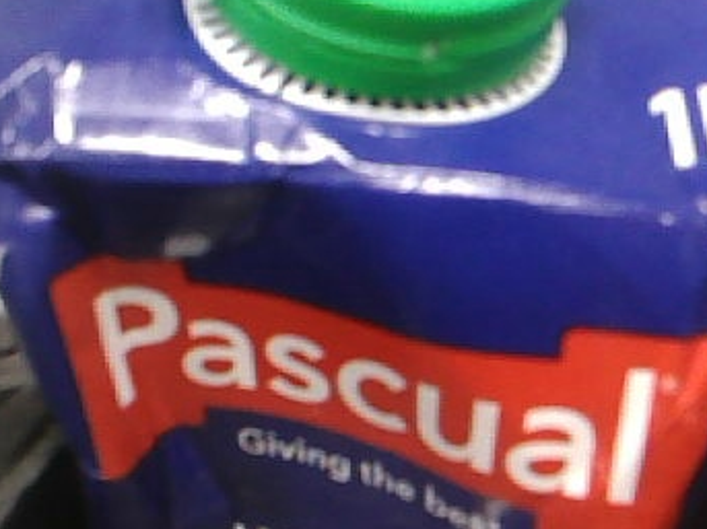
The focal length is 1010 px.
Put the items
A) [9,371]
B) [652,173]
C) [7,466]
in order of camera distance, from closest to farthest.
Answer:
[652,173] < [7,466] < [9,371]

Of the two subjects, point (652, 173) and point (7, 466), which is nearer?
point (652, 173)

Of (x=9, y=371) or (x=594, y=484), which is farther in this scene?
(x=9, y=371)

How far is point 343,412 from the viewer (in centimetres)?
8.0

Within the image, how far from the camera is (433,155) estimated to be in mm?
67

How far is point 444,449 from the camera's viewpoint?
3.15 inches

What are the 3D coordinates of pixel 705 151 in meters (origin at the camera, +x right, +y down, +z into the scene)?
(0.024, -0.008, 0.068)

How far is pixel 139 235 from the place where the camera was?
0.071 metres

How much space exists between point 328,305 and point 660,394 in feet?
0.080

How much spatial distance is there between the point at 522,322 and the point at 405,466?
0.061 feet

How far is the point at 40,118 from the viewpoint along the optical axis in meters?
0.069

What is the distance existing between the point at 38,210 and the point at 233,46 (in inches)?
0.69

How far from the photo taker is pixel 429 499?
0.084 meters

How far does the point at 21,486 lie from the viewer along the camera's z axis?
86 millimetres

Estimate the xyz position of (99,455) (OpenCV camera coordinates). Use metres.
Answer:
(-0.021, 0.016, 0.087)

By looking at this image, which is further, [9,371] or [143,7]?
[9,371]

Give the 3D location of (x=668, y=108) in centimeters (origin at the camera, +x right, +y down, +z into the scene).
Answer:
(2.2, -1.1, 7.0)

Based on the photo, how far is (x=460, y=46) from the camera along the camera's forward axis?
6.6cm

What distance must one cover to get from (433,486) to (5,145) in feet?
0.138

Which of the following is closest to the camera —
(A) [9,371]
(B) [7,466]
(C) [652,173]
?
(C) [652,173]

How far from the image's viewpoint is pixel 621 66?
0.072 metres
